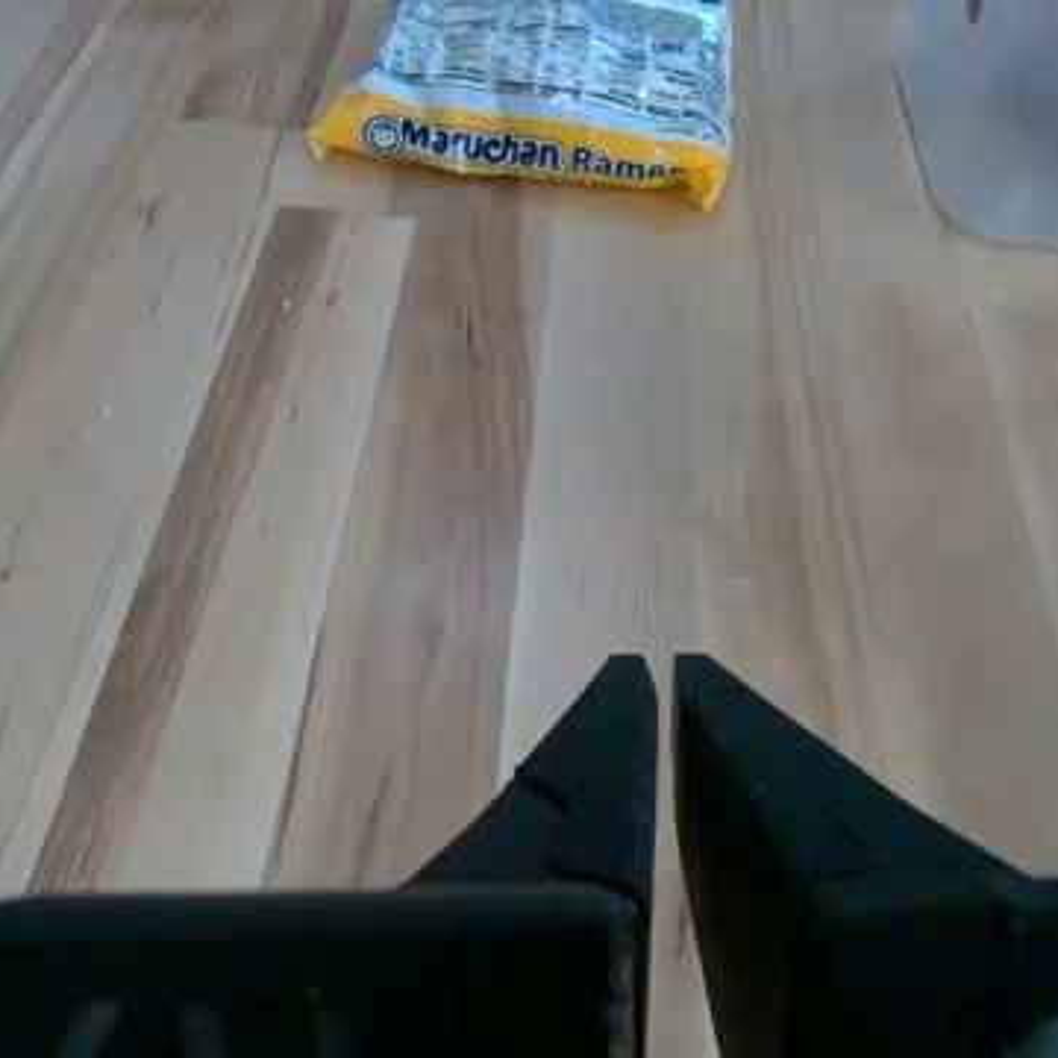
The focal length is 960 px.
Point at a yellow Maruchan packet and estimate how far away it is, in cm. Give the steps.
Position in the image: (551, 89)
Opposite edges: (333, 104), (730, 104)
Size in pixels = 730 - 333 = 397 px
Physical size ~ 13.1 cm
Depth = focal length * physical size / size in pixels = 960 * 13.1 / 397 = 31.7 cm
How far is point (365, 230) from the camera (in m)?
0.299
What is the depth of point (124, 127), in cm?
31.8
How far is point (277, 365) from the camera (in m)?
0.264
